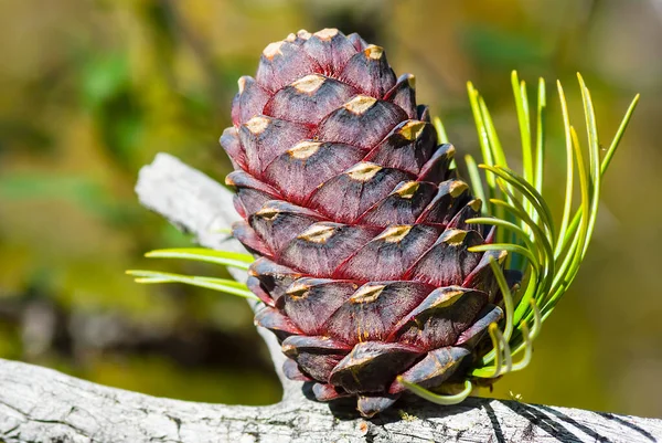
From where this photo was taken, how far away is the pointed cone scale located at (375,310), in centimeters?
19.5
